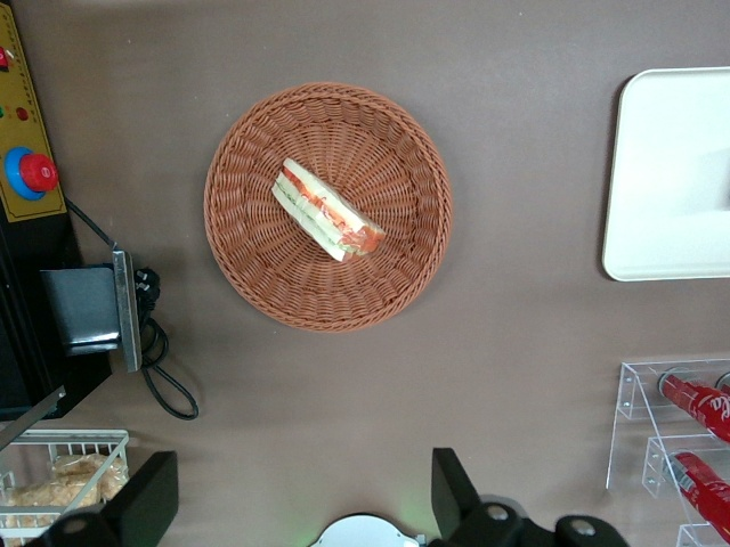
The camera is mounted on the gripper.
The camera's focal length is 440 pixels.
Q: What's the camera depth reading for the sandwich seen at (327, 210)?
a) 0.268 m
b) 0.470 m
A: b) 0.470 m
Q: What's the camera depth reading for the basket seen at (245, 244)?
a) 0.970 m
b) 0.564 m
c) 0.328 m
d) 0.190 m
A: b) 0.564 m
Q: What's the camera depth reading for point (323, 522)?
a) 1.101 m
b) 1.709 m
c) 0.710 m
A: c) 0.710 m
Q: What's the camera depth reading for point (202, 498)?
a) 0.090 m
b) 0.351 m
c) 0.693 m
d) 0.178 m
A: c) 0.693 m
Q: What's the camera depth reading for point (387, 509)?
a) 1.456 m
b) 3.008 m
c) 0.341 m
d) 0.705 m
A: d) 0.705 m
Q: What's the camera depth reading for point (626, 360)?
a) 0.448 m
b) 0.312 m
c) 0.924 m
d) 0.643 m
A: d) 0.643 m
